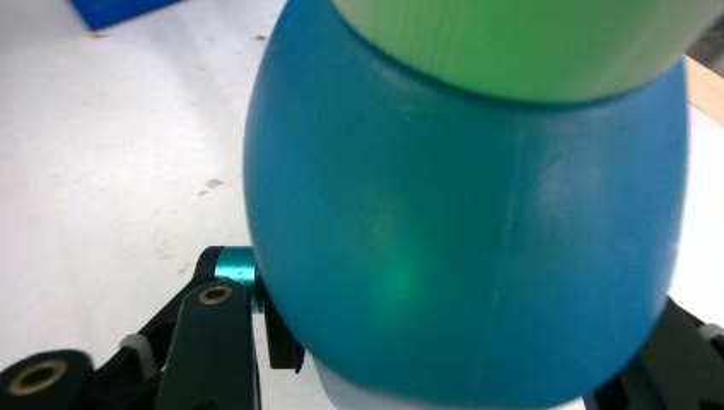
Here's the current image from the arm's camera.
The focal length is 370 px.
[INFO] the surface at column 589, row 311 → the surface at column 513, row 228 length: 19 mm
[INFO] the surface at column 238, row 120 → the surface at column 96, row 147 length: 98 mm
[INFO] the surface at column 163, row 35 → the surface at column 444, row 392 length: 355 mm
